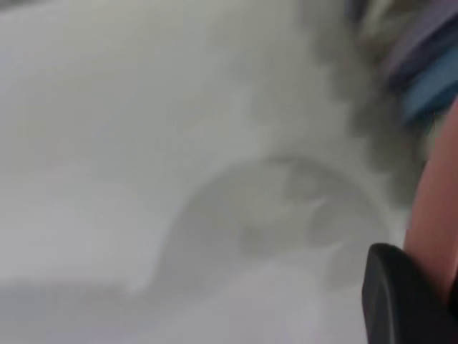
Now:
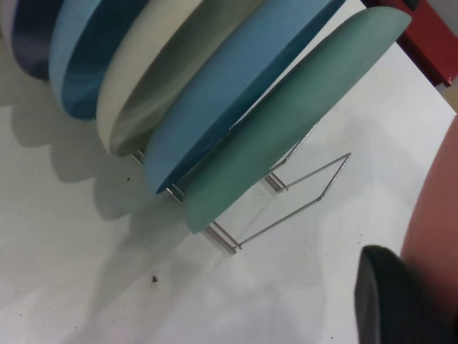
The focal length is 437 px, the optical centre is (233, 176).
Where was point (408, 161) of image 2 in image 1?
out of view
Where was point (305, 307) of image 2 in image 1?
out of view
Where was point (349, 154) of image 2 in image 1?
out of view
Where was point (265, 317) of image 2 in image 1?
out of view
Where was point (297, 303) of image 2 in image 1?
out of view
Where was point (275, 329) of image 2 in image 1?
out of view
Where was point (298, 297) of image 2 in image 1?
out of view
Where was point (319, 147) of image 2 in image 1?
out of view
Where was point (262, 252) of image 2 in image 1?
out of view
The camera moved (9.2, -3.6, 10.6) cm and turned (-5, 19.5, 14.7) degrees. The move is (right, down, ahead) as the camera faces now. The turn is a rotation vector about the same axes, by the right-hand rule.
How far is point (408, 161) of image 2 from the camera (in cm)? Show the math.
Same point in image 1: out of view, so can't triangulate
Estimated depth ≈ 50.8 cm
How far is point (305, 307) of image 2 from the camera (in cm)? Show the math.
Same point in image 1: out of view, so can't triangulate
Estimated depth ≈ 36.6 cm
